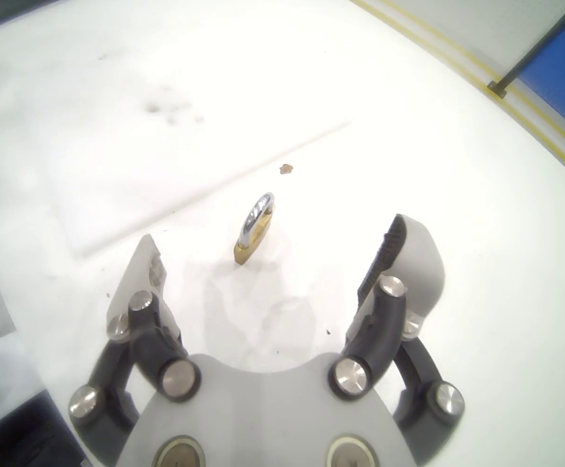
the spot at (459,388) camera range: 17.6 cm
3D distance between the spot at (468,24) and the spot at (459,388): 220.9 cm
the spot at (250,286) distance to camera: 17.5 cm
